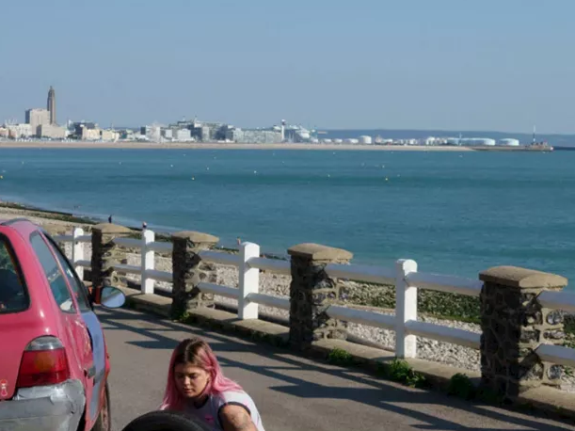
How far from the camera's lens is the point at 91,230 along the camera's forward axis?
892 inches

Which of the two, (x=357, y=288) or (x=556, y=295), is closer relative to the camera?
(x=556, y=295)

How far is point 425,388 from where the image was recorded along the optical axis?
12.0 m

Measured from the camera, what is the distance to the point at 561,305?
33.9ft

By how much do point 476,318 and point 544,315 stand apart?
753 inches

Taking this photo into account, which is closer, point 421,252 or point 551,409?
point 551,409

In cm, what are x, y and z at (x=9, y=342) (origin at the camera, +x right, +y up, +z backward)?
(-134, -62, -636)

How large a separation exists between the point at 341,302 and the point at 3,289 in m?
9.11

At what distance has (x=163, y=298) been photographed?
1989 centimetres

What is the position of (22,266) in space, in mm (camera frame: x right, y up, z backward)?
(-1335, -260, -6615)

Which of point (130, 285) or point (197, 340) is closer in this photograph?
point (197, 340)

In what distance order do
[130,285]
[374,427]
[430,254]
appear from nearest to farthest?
[374,427] < [130,285] < [430,254]

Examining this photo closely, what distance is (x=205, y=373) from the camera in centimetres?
663

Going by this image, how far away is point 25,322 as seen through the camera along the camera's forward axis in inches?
253

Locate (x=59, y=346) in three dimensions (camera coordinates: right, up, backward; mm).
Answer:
(-1121, -650, -6456)

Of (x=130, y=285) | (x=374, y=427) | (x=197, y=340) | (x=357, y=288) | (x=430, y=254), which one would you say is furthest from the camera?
(x=430, y=254)

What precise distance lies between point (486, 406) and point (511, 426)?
0.95m

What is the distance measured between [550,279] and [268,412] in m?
2.60

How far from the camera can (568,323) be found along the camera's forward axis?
97.3 feet

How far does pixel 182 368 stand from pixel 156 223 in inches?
2819

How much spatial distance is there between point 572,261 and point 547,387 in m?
45.0

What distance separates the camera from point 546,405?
10.3 m

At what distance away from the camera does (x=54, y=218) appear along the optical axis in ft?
235
